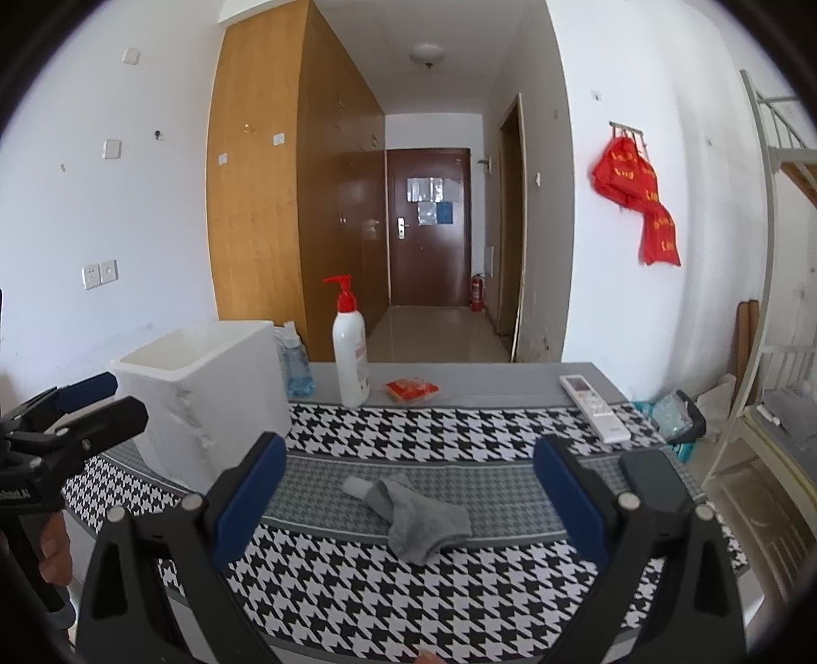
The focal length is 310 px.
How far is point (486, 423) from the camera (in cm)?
43.2
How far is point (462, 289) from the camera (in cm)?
395.1
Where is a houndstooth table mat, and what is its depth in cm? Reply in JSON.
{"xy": [387, 608], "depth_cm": 18.7}
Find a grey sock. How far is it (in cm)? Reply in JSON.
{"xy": [426, 520], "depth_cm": 24.5}
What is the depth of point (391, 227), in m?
3.743
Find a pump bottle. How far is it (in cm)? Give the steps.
Location: (352, 352)
Edge pixels: (341, 275), (357, 407)
Apparent size = sqrt((357 - 341)^2 + (407 - 275)^2) = 133 px
Physical size: about 20.2 cm
Distance from the camera = focal length * physical size / apparent size = 310 * 20.2 / 133 = 47.1 cm
